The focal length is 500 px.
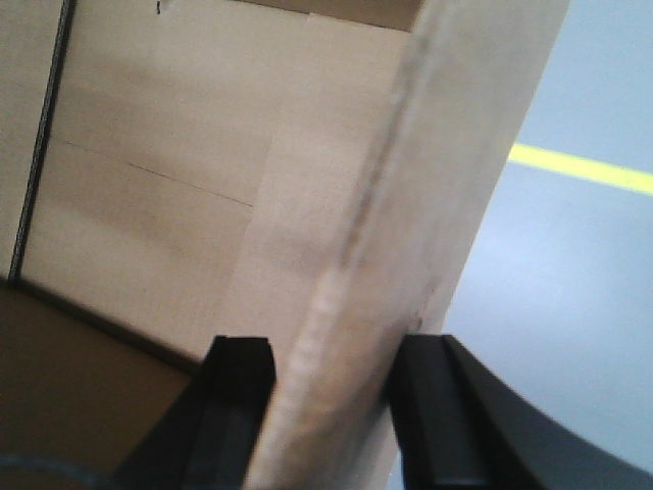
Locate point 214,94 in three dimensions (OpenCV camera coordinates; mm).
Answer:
(-78, -94, 355)

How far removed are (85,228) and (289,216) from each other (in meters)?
0.17

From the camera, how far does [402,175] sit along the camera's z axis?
7.5 cm

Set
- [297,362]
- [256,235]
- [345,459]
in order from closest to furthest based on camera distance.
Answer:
[297,362], [345,459], [256,235]

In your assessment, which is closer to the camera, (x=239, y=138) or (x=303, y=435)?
(x=303, y=435)

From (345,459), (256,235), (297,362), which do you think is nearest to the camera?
(297,362)

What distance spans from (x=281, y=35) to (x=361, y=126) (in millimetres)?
86

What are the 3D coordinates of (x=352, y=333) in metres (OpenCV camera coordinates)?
(0.004, 0.016, 0.075)

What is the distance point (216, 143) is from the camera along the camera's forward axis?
0.35 meters

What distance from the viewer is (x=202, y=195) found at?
0.36 m

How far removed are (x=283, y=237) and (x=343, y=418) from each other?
0.25 meters

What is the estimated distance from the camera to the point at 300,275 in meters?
0.32

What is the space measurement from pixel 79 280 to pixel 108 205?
63 millimetres

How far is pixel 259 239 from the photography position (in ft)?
1.10

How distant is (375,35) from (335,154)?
77mm

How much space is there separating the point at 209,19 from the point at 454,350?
12.81 inches

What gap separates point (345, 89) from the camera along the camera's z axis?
0.32 meters

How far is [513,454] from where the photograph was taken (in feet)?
0.22

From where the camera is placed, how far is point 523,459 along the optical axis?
0.216 feet

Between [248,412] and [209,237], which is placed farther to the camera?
[209,237]

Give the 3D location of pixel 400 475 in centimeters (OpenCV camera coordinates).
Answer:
(5.2, 17.1, 35.2)

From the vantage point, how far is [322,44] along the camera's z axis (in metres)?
0.32

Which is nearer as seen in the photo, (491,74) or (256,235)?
(491,74)
